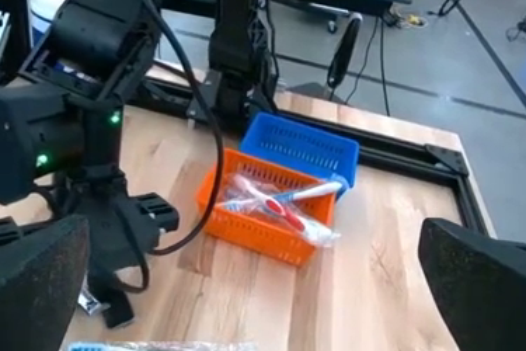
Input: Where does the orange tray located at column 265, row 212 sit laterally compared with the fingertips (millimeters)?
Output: right: 49
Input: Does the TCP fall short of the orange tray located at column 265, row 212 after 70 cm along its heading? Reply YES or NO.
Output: NO.
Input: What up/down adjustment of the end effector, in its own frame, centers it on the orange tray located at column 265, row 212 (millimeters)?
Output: down: 190
